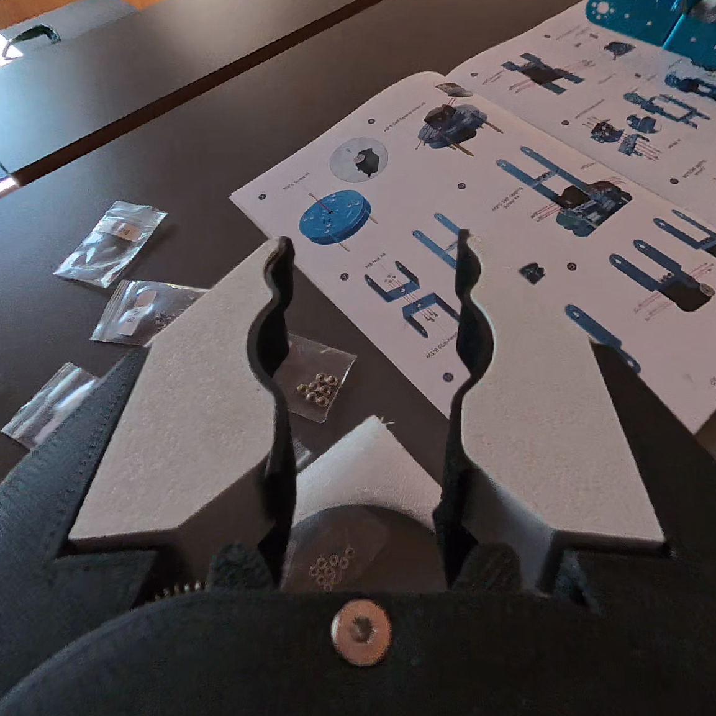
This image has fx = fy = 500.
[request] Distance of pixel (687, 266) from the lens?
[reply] 26.5 cm
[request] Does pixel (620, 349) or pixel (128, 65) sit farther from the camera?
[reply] pixel (128, 65)
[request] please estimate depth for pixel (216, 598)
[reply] 5.8 cm
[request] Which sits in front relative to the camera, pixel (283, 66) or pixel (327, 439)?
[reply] pixel (327, 439)
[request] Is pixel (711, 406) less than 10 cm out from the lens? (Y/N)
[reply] N
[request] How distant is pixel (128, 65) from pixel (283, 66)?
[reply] 13.8 cm
